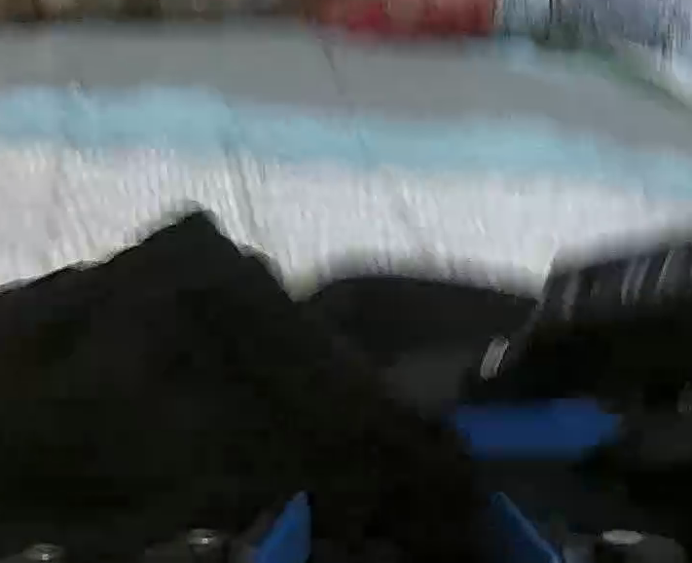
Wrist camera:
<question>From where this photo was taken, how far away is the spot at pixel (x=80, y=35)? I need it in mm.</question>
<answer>Depth: 585 millimeters.</answer>
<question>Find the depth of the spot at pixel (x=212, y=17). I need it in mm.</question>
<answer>Roughly 666 millimeters.</answer>
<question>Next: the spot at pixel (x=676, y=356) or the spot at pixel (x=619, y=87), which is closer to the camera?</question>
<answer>That would be the spot at pixel (x=676, y=356).</answer>
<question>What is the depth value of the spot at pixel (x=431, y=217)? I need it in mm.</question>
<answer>I'd say 439 millimeters.</answer>
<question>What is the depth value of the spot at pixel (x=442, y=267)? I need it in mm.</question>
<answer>395 millimeters or so.</answer>
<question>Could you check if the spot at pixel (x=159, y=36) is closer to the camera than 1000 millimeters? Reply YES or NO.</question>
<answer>YES</answer>
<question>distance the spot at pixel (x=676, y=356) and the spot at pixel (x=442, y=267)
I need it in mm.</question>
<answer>268 millimeters</answer>
